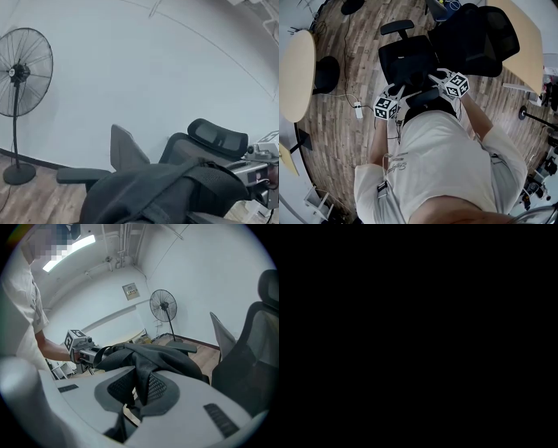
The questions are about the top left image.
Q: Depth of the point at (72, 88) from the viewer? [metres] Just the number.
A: 1.40
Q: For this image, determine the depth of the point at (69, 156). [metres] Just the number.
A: 1.45
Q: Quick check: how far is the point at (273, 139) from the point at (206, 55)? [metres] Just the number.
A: 1.65
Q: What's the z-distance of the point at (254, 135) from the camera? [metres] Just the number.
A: 1.58
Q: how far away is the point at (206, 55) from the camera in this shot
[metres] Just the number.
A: 1.45
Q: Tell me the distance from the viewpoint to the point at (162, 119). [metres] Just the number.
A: 1.48
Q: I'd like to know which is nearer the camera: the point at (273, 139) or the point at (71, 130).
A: point at (273, 139)
